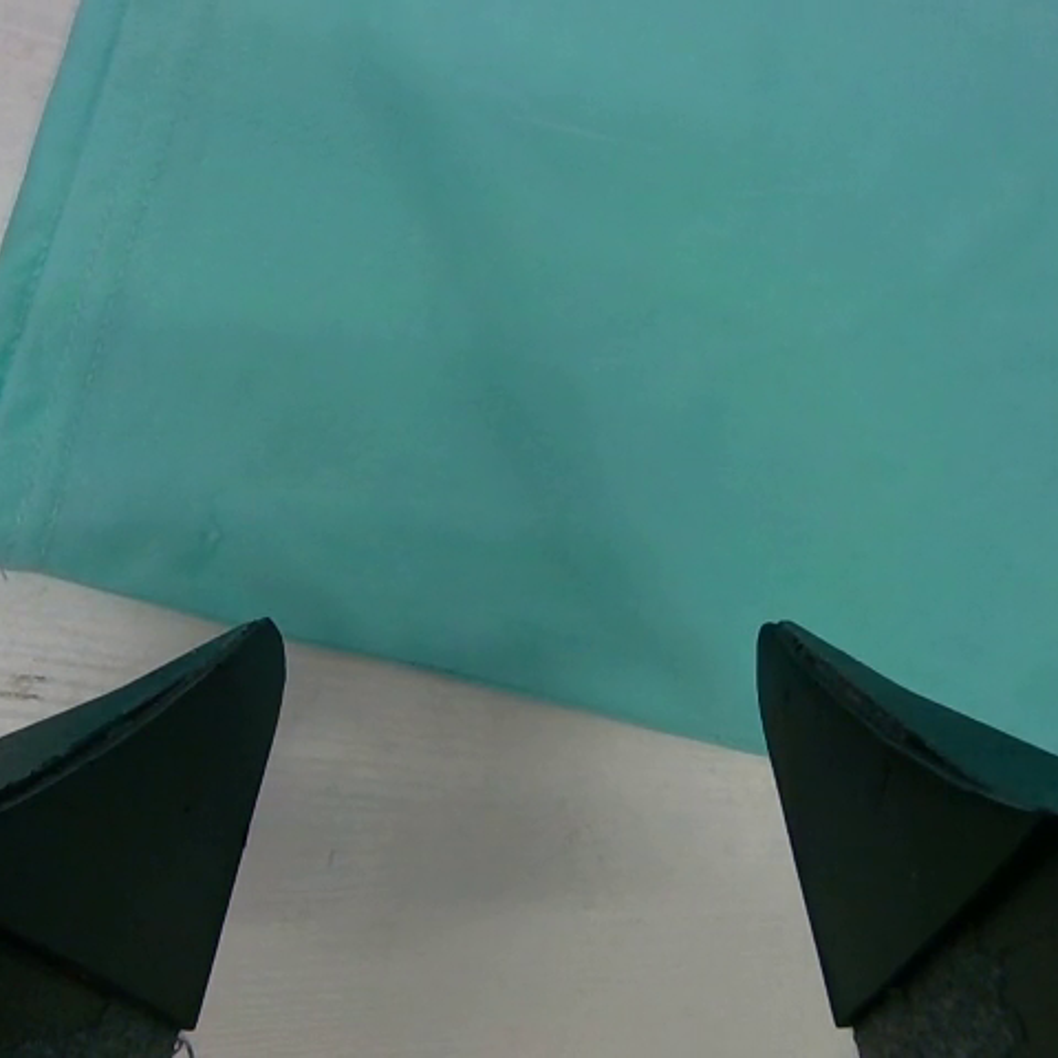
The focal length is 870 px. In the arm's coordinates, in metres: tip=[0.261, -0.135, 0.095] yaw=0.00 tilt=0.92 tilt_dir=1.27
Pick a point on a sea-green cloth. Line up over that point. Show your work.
Sea-green cloth: at (538, 347)
Going straight down, the gripper lands at: (425, 597)
Gap right in the picture: about 0.029 m
Gap up in the picture: about 0.065 m
Picture right, in the arm's axes = (cos(yaw), sin(yaw)) = (cos(0.00), sin(0.00)) = (1.000, 0.000)
Picture up, in the arm's axes = (-sin(yaw), cos(yaw)) = (0.000, 1.000)
Move = gap right * picture right + gap up * picture up = 0.029 * (1.000, 0.000) + 0.065 * (0.000, 1.000) = (0.029, 0.065) m
Target = tip + move = (0.261, -0.135) + (0.029, 0.065) = (0.290, -0.070) m
Distance to move = sqrt(0.029^2 + 0.065^2) = 0.071 m
Lined up before the move (within 0.02 m)? 0.071 >= 0.02, so no
